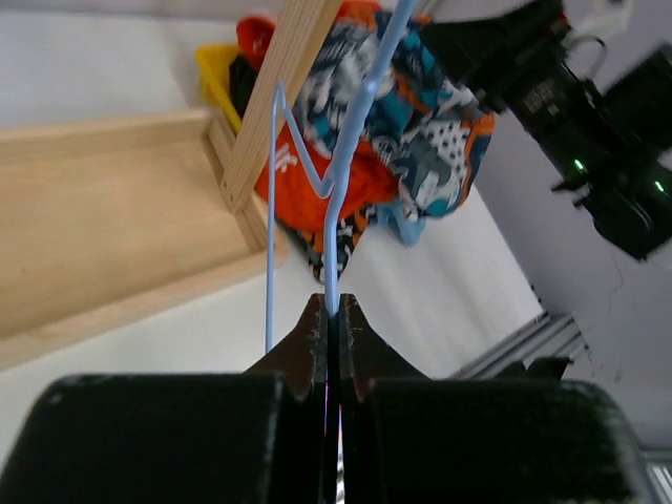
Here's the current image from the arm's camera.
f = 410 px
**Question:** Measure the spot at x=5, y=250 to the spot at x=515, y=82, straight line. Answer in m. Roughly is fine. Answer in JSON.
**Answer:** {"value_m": 0.54}

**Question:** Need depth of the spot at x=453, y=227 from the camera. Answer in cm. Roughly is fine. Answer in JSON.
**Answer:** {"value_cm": 78}

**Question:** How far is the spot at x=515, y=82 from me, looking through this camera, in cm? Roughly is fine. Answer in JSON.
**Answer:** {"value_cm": 36}

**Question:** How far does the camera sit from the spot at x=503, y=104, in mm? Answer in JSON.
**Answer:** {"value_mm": 384}

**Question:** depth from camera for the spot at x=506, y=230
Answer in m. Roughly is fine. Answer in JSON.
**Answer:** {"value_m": 0.90}

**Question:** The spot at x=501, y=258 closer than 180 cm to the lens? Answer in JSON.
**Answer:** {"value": true}

